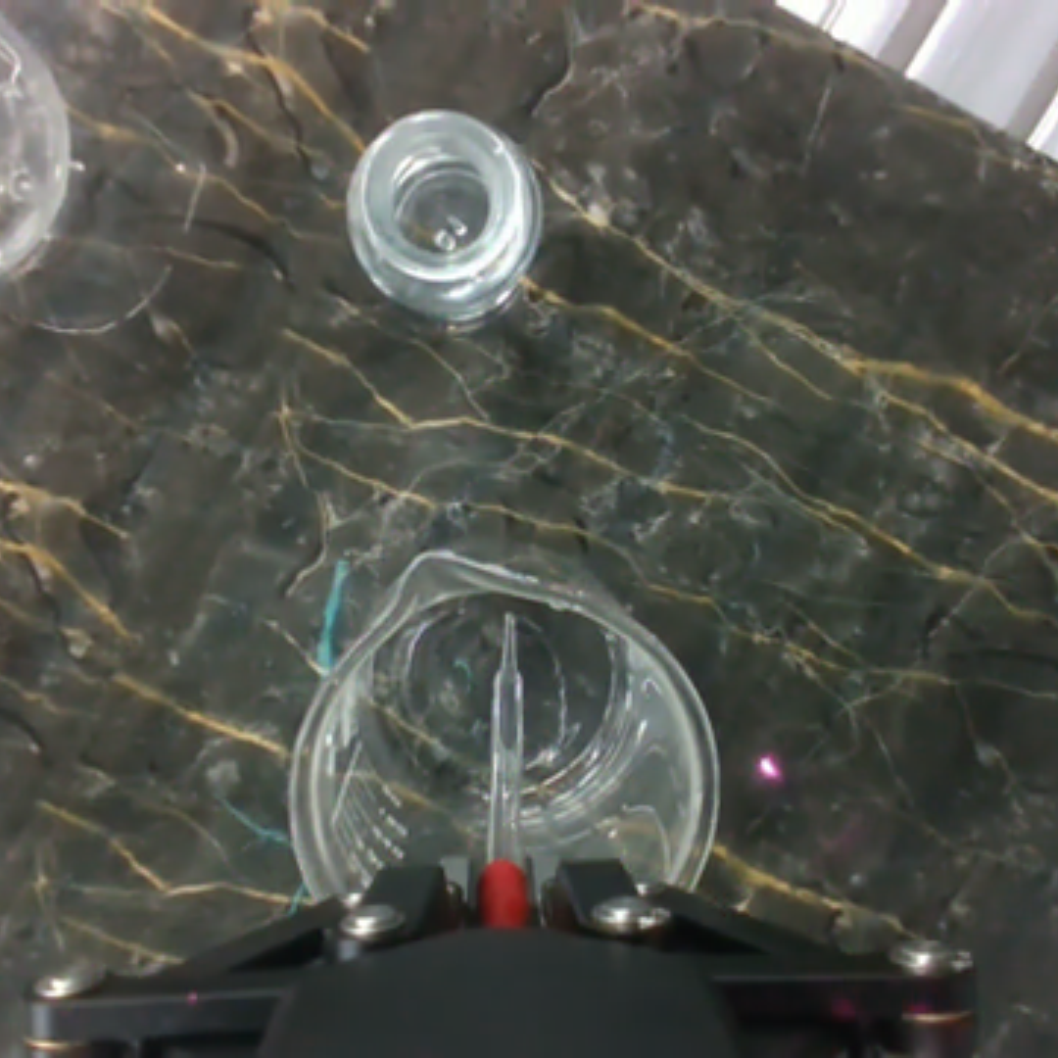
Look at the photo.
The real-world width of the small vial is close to five centimetres.
